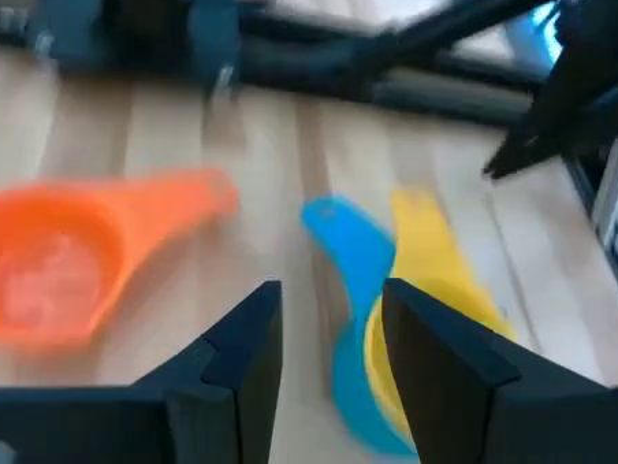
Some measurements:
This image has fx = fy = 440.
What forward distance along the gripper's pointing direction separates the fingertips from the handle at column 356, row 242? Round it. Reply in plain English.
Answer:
Moving straight along its axis, the tool tip reaches the level of the handle at column 356, row 242 after 11 cm.
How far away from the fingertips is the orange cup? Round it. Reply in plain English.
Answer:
Distance from the fingertips to the orange cup: 17 cm.
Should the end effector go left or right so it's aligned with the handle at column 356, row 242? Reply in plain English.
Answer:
Relative to the end effector, the handle at column 356, row 242 falls on the right.
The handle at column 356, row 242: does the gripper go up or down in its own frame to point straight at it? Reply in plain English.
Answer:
In the gripper's own frame, the vertical direction toward the handle at column 356, row 242 is down.
